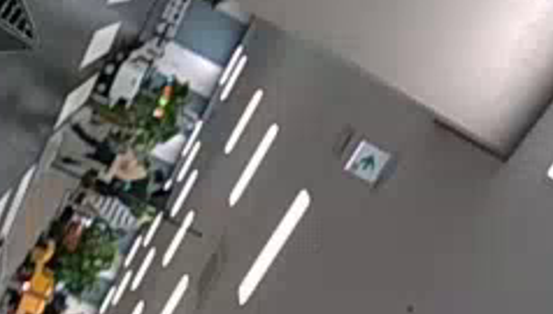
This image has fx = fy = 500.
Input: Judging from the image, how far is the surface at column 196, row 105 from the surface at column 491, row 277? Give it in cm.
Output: About 656.1 centimeters apart.
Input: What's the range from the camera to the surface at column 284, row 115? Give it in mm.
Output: That's 5787 millimeters.
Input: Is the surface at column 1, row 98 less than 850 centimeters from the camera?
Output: Yes.
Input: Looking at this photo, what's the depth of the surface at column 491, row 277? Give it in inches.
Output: That's 87.1 inches.
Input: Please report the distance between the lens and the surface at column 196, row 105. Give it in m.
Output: The depth is 8.231 meters.
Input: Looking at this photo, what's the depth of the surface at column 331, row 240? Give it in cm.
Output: About 359.3 centimeters from the camera.
